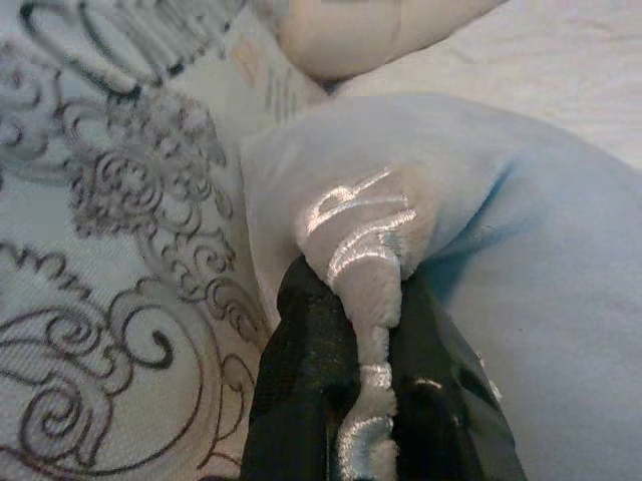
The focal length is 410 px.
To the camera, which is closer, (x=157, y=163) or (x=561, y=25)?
(x=157, y=163)

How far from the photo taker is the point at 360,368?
2.45 inches

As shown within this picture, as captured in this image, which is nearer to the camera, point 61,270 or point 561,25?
point 61,270

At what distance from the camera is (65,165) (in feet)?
0.52

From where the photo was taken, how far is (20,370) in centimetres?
10.6

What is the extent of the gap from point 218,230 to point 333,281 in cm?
17.3

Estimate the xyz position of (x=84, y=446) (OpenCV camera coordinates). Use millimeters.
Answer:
(-63, 54, 109)

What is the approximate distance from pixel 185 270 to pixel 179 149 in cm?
8.8

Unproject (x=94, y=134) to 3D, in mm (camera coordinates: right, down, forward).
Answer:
(-101, -48, 182)

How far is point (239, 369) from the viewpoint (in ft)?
0.61

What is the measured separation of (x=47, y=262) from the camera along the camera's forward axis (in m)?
0.13

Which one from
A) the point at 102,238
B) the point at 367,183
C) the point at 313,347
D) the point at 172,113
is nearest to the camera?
the point at 313,347

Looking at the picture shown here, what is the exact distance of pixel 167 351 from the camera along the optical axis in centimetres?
15.2

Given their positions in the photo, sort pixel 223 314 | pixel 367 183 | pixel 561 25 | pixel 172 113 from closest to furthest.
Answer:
1. pixel 367 183
2. pixel 223 314
3. pixel 172 113
4. pixel 561 25

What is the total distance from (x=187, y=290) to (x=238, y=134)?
0.635 ft

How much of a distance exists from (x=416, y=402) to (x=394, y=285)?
0.02 meters

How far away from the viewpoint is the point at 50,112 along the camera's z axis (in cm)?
16.6

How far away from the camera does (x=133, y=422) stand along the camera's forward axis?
12.6 cm

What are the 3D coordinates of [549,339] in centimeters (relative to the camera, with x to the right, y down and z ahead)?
(5.1, 2.2, 9.4)

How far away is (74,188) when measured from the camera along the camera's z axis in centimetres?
15.6

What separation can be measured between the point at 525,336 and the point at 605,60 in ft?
2.21

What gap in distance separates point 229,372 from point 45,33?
0.18m

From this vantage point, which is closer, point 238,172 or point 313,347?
point 313,347
